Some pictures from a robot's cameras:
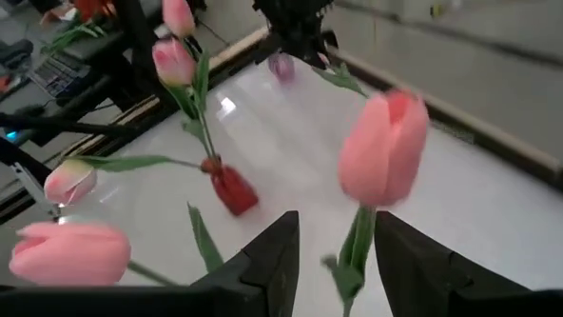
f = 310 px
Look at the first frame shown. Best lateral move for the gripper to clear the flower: right.
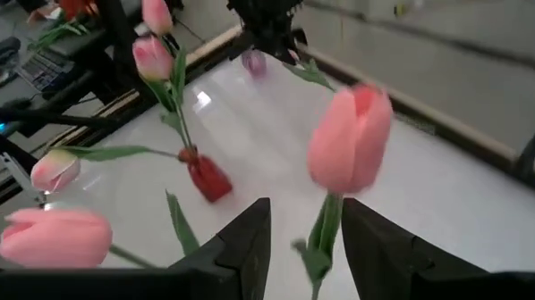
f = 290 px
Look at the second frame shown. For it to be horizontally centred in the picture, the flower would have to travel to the right.
